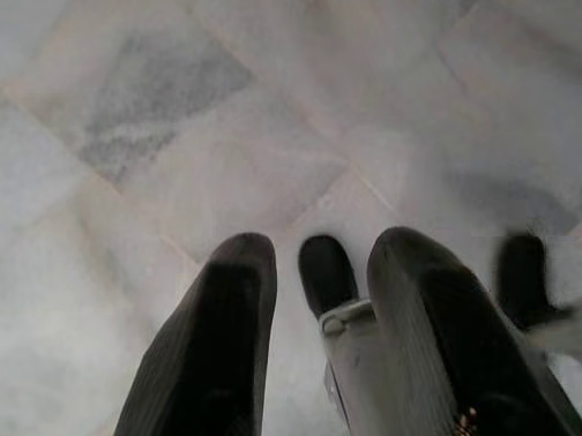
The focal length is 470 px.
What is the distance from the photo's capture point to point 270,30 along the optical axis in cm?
64.1

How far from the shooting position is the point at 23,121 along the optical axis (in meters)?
0.648

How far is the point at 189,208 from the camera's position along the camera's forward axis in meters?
0.653

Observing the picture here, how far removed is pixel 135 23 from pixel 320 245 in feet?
1.311

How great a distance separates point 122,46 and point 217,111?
159mm

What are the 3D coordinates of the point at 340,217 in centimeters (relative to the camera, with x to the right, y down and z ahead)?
(6.8, 0.0, 65.3)

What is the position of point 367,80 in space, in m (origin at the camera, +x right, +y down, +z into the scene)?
(0.106, -0.190, 0.644)

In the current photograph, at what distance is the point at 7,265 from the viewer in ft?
2.158

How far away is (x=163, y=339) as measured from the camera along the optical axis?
8.4 cm

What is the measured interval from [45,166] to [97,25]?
0.209 metres

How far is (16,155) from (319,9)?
469mm

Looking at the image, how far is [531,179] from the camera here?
0.654 metres

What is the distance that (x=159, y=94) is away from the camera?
645 mm

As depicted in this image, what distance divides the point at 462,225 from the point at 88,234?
1.731 feet

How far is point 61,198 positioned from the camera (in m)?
0.653

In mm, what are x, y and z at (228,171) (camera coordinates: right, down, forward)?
(-88, -65, 650)

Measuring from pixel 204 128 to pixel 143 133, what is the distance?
8.6 cm

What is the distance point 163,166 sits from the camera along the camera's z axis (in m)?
0.650
